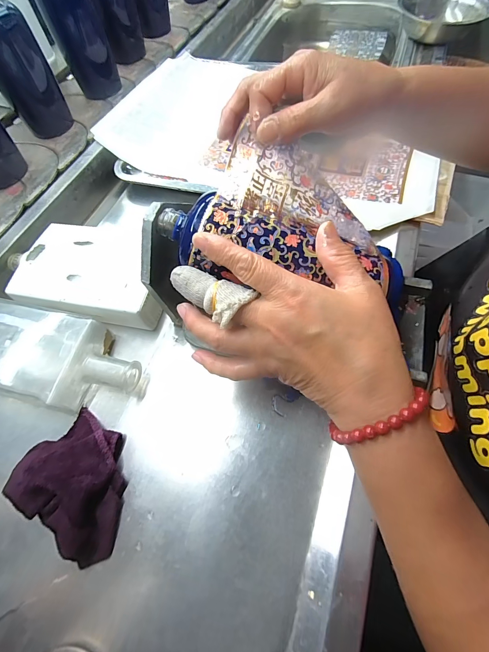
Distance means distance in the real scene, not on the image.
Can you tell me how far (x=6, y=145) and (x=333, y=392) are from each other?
0.559 m

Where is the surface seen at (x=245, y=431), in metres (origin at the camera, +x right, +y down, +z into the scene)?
(0.001, 0.092, 0.298)

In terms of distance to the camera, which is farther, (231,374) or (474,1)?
(474,1)

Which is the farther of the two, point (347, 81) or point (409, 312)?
point (409, 312)

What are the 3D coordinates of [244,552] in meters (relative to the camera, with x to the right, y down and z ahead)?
(0.000, 0.171, 0.266)

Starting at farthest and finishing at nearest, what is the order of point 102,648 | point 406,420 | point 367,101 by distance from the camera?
1. point 102,648
2. point 367,101
3. point 406,420

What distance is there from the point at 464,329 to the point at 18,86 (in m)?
0.663

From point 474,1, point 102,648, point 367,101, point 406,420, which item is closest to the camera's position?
point 406,420

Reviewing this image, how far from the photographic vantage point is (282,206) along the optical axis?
23.3 cm

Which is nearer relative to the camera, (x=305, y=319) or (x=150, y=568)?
(x=305, y=319)

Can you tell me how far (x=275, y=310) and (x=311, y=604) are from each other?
0.213 m

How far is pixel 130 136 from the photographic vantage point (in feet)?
1.475

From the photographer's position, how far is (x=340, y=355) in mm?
189

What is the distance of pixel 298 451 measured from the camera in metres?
0.289

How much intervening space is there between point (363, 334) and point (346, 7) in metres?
0.949

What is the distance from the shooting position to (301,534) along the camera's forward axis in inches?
10.55

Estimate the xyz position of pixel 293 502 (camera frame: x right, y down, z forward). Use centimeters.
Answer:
(3.9, 14.0, 27.6)

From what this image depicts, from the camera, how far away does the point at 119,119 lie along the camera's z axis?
1.494 feet

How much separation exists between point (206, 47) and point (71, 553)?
854 millimetres

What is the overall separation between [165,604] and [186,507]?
6.1 cm

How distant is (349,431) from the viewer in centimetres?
20.0

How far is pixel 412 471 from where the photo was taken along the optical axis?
7.51 inches

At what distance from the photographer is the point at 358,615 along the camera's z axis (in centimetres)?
24.5
